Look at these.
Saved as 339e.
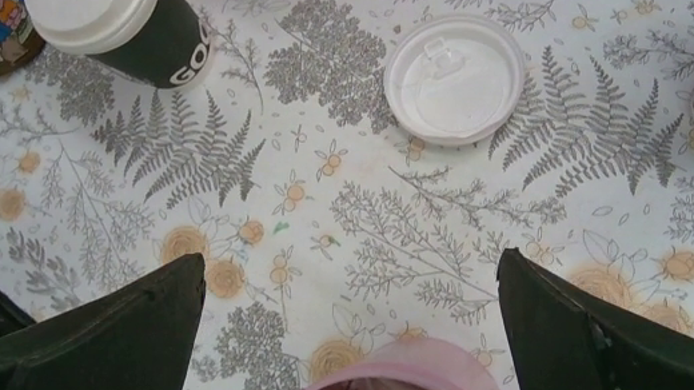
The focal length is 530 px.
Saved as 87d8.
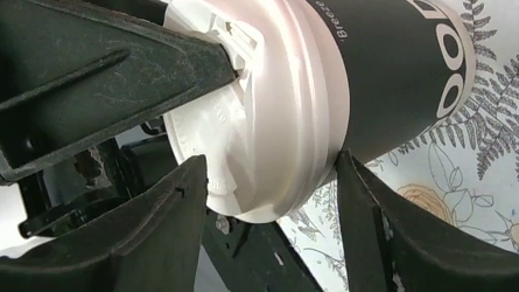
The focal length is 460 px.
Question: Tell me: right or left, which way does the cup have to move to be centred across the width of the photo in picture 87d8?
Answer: left

